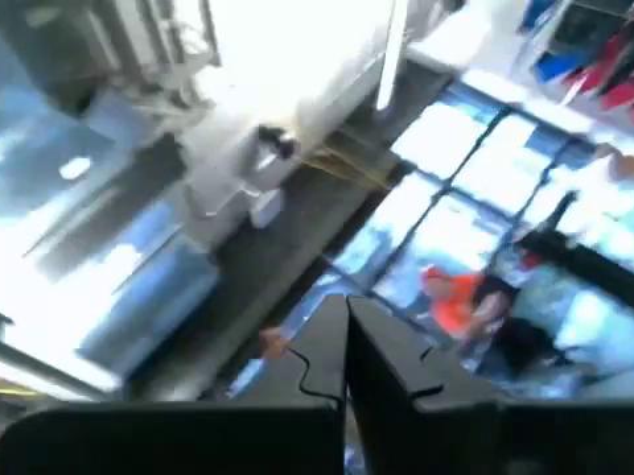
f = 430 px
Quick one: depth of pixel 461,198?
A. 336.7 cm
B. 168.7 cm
A
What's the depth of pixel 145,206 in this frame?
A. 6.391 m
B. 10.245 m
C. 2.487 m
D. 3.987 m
C
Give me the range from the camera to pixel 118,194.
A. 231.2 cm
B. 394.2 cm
A
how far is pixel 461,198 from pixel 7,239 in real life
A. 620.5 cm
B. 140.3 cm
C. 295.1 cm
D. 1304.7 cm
C
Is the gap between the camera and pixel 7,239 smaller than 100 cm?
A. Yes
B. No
B
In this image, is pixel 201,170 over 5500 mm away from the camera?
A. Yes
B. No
B
